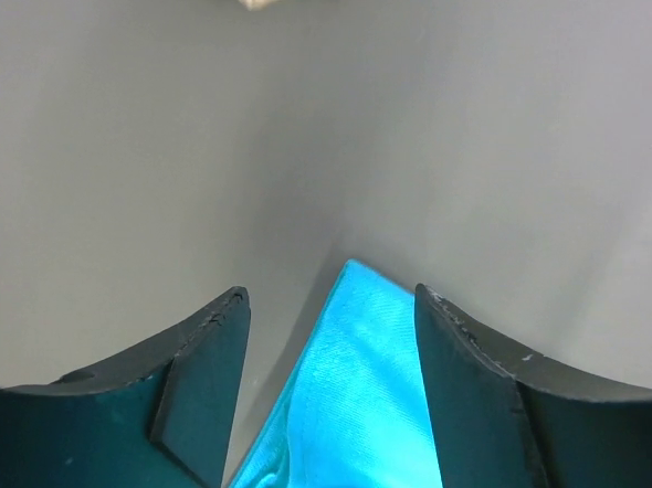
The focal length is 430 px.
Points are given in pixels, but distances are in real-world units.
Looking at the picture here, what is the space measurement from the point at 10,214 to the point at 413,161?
0.654ft

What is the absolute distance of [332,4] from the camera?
8.35 inches

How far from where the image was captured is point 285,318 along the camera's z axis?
0.216 meters

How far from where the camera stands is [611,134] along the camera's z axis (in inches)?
8.75

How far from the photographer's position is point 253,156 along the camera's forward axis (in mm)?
213

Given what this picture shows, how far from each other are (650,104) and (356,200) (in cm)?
16.3

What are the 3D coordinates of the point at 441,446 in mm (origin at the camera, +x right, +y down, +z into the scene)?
(31, 54, 114)

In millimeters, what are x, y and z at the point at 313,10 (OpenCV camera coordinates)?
(-6, -116, 212)

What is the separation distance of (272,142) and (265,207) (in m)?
0.032

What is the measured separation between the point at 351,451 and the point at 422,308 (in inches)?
4.34

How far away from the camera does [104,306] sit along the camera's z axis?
211mm

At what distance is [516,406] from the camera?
6.6 centimetres

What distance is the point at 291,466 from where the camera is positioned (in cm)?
21.1

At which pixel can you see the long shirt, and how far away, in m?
[366, 417], 0.210 m

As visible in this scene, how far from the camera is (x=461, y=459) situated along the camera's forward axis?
9.5 cm
